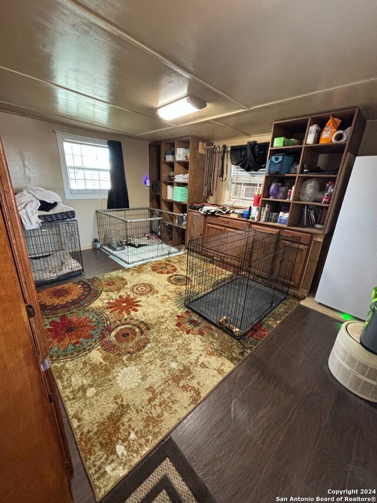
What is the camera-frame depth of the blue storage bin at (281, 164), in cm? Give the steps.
Edges: (266, 164), (292, 164)
True span across the line of sight ≈ 34.4 cm
Span in pixels = 292 - 266 = 26 px
Focal length ≈ 200 px
Depth = focal length * true span / span in pixels = 200 * 34.4 / 26 = 264.6 cm
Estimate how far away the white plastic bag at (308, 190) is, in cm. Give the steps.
Edges: (309, 178), (309, 202)
True span across the line of sight ≈ 29.7 cm
Span in pixels = 202 - 178 = 24 px
Depth = focal length * true span / span in pixels = 200 * 29.7 / 24 = 247.5 cm
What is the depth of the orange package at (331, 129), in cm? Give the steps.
Edges: (336, 117), (322, 144)
True span across the line of sight ≈ 33.5 cm
Span in pixels = sqrt((336 - 322)^2 + (144 - 117)^2) = 30 px
Depth = focal length * true span / span in pixels = 200 * 33.5 / 30 = 223.3 cm
